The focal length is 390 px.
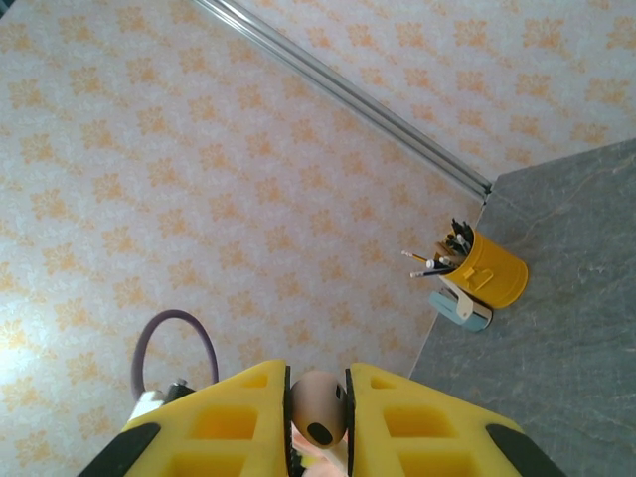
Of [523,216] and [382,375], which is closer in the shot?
[382,375]

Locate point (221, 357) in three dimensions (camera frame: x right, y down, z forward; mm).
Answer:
(-187, 226, 719)

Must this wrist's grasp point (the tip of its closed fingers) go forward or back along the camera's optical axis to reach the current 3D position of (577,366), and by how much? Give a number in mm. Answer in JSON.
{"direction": "forward", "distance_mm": 373}

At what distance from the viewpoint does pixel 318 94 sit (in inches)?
31.65

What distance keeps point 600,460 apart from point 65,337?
0.765 m

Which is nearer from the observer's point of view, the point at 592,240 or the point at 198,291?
the point at 592,240

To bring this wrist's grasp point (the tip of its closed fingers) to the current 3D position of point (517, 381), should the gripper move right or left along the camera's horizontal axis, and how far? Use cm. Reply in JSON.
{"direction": "right", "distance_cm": 26.8}

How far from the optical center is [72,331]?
65.2 cm

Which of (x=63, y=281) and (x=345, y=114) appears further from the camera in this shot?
(x=345, y=114)

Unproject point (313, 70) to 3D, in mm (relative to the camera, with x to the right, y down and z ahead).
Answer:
(-17, -334, 782)

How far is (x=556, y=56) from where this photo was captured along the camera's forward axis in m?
0.513

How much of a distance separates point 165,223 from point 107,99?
0.791ft

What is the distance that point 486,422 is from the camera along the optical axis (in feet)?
0.209

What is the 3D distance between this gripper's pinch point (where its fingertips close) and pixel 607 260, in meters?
0.554

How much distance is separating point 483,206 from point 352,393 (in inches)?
34.77

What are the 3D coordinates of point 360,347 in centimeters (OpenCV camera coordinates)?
(7.9, 23.1, 79.9)

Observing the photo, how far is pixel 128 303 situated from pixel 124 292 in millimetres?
20

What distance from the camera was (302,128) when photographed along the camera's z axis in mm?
790

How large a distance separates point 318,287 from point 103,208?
1.373 ft

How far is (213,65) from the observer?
744 mm

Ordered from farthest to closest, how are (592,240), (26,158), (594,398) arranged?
(26,158), (592,240), (594,398)

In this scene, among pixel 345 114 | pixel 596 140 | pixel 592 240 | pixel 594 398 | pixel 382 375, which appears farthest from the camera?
pixel 345 114

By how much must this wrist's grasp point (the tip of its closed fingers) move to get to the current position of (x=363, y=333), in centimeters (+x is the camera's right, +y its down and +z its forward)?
(8.5, 16.8, 70.9)

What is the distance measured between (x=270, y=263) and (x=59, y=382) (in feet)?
1.331

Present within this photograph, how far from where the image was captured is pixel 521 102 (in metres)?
0.616

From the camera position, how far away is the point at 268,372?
0.083 meters

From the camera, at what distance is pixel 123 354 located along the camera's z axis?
0.673m
